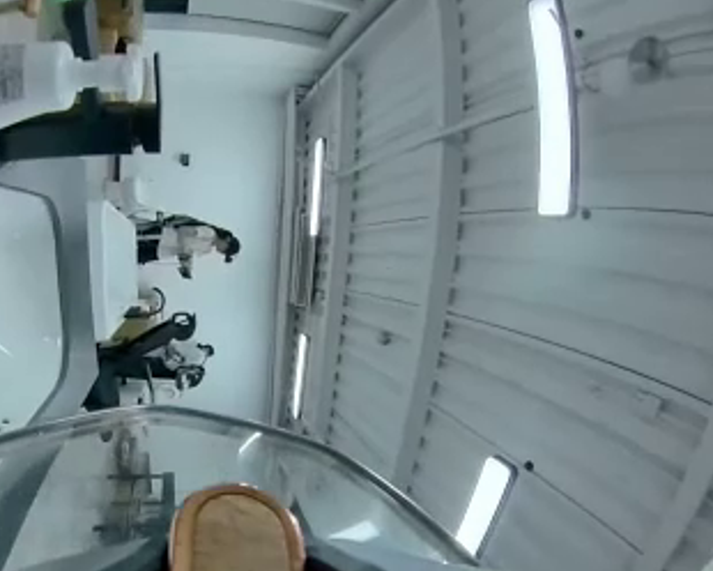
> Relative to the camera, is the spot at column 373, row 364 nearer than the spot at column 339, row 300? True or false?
True
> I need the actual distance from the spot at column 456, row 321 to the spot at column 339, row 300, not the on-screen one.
1.91 m
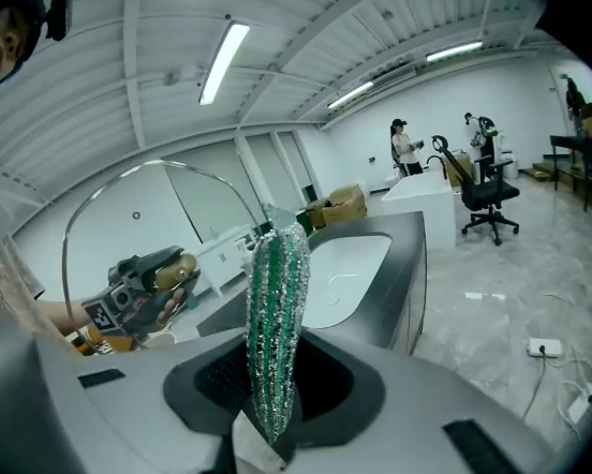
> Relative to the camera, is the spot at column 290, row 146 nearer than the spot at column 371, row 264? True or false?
False
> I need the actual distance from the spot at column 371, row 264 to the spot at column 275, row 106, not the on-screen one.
4.15 m
